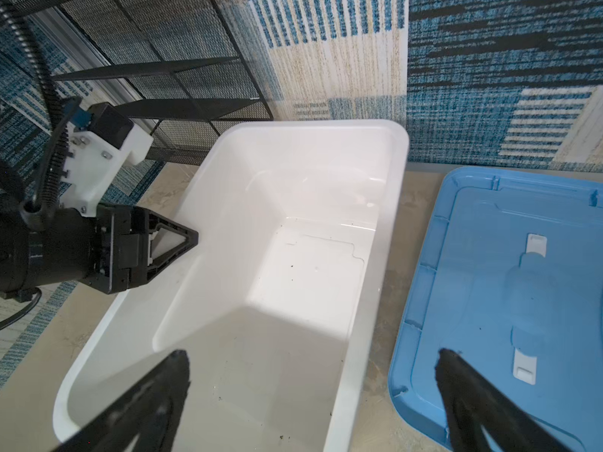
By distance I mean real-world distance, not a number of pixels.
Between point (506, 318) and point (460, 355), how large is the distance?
0.066 meters

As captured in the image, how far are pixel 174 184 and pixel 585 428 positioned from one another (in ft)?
2.430

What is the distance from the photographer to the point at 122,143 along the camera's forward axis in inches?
9.23

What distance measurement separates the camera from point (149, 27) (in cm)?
45.2

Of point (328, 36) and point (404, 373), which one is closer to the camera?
point (404, 373)

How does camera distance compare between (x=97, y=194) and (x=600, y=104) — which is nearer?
(x=97, y=194)

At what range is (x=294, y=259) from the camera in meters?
0.405

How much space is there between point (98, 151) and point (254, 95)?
1.020 ft

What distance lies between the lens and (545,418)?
232mm

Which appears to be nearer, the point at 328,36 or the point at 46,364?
the point at 328,36

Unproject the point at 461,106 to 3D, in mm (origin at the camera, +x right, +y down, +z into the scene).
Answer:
(231, -162, 354)

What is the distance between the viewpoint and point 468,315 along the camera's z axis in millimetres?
291

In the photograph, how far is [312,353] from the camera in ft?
1.084

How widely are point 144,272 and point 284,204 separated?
224mm

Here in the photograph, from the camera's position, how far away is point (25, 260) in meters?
0.180

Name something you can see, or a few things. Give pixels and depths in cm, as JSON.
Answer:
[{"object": "blue lid", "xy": [542, 274], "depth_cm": 28.6}]

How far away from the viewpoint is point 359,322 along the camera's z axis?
0.167m

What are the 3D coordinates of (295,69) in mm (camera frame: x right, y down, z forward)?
(-9, -239, 413)
